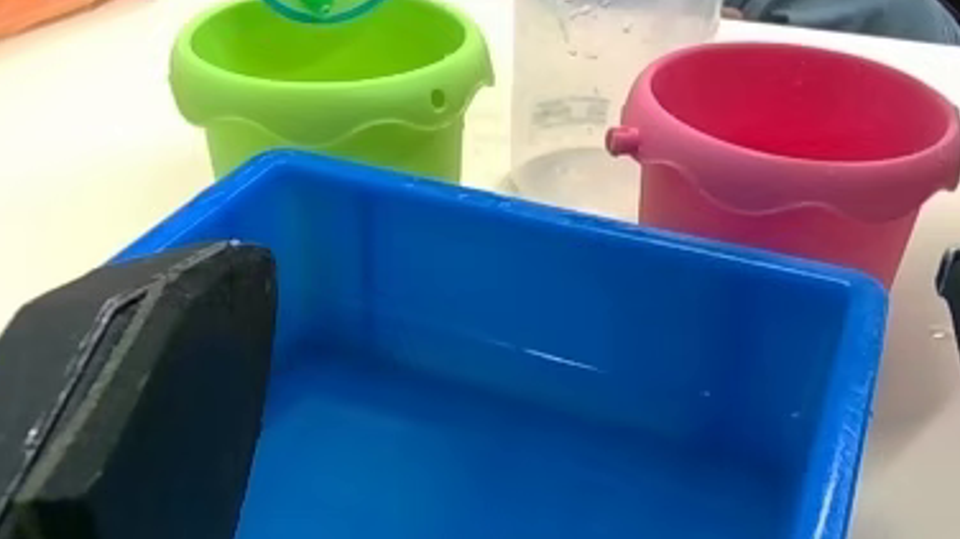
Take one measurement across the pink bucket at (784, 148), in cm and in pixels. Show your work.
Real span ~ 11.0 cm
Opposite edges: (623, 107), (940, 188)
Span in the image = sqrt((940 - 623)**2 + (188 - 107)**2) = 327 px
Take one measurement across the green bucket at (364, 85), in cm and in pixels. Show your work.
Real span ~ 11.5 cm
Opposite edges: (172, 83), (480, 87)
Span in the image = sqrt((480 - 172)**2 + (87 - 83)**2) = 308 px
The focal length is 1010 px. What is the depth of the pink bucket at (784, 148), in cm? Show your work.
Depth = focal length * real span / span in the image = 1010 * 11.0 / 327 = 34.0 cm
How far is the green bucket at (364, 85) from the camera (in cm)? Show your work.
Depth = focal length * real span / span in the image = 1010 * 11.5 / 308 = 37.7 cm
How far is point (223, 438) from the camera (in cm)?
8.1
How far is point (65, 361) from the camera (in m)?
0.066
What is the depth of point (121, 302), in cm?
7.2
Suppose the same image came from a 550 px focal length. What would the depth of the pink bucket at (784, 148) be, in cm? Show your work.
Depth = focal length * real span / span in the image = 550 * 11.0 / 327 = 18.5 cm
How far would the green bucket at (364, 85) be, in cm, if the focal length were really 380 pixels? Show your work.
Depth = focal length * real span / span in the image = 380 * 11.5 / 308 = 14.2 cm
